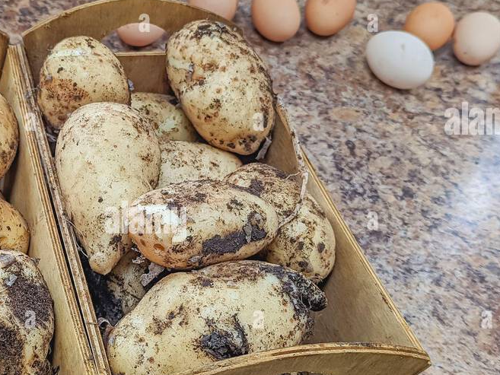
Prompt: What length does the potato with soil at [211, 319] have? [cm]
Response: 12.3 centimeters

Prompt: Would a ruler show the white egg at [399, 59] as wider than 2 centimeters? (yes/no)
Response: yes

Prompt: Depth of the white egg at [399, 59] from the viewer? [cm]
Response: 82.2 centimeters

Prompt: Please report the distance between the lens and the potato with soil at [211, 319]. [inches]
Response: 21.1 inches

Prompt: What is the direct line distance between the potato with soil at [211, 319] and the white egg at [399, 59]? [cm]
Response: 39.5 centimeters

